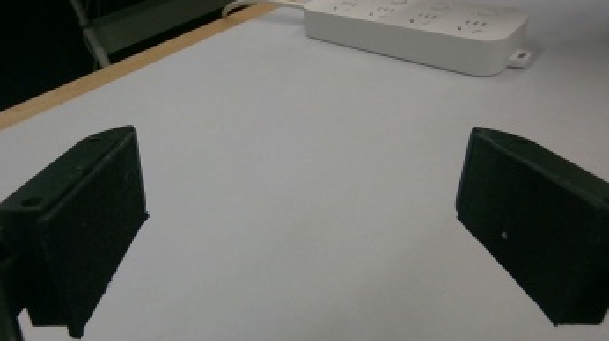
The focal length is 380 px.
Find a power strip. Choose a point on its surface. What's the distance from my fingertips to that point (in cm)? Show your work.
Where the fingertips would meet: at (309, 185), depth ≈ 11.2 cm
Power strip: at (456, 36), depth ≈ 29.9 cm
Ahead = object depth - fingertip depth = 29.9 - 11.2 = 18.7 cm
Right of the fingertips ≈ 13.5 cm
Down from the fingertips ≈ -10.7 cm
Total distance = sqrt(ahead^2 + right^2 + down^2) = sqrt(18.7^2 + 13.5^2 + (-10.7)^2) = 25.4 cm
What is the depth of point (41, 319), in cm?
7.1
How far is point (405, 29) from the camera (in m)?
0.327
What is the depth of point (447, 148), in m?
0.248
